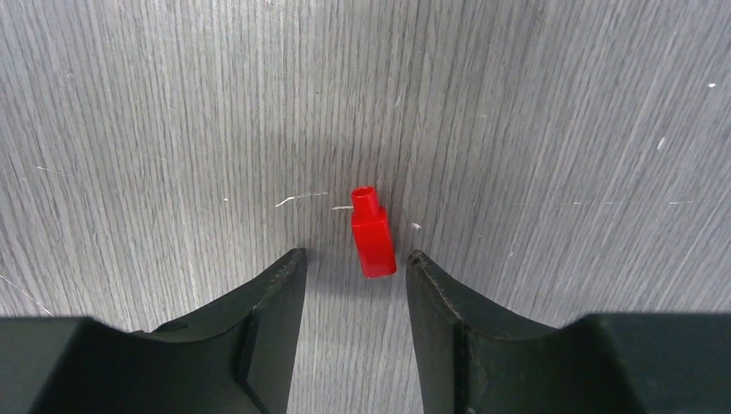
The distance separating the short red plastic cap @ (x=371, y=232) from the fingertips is 0.020 metres.
